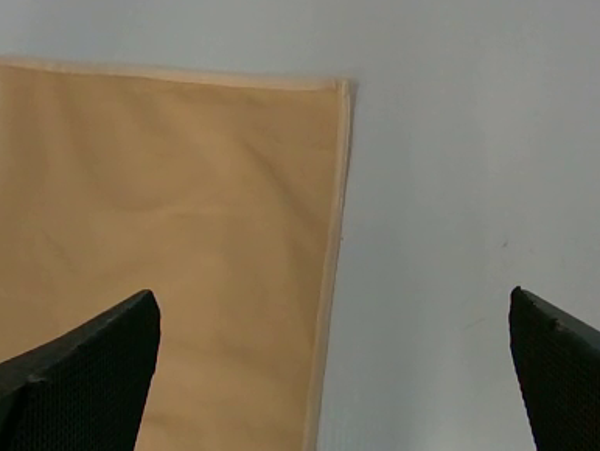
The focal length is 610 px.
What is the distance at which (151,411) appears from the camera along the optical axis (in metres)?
0.371

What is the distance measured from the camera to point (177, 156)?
414mm

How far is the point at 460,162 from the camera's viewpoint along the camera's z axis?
1.279 ft

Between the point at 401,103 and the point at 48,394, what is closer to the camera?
the point at 48,394

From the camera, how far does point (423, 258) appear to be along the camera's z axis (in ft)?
1.233

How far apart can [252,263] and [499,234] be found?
156mm

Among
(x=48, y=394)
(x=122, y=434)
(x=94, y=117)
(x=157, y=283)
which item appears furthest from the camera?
(x=94, y=117)

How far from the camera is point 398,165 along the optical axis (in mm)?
395

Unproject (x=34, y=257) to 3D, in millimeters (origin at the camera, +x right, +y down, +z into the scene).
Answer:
(-173, 21, 408)

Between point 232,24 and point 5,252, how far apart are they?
22.1cm

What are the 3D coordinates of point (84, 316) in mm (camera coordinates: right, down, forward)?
(-135, 57, 393)

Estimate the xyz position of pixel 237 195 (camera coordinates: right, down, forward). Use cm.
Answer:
(-4.1, -2.0, 40.2)

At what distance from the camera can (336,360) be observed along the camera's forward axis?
36.6 centimetres

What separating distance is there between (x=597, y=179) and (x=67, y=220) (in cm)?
34.7

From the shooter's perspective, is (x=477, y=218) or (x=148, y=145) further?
(x=148, y=145)

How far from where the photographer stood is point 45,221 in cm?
41.4

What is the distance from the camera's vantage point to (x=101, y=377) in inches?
4.47

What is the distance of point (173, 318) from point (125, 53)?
0.198 metres

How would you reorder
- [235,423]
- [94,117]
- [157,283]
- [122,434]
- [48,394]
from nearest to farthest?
[48,394], [122,434], [235,423], [157,283], [94,117]

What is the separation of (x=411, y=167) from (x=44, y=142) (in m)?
0.254

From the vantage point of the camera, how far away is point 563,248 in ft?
1.202

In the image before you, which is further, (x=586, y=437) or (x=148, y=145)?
(x=148, y=145)

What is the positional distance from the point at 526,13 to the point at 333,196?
191mm
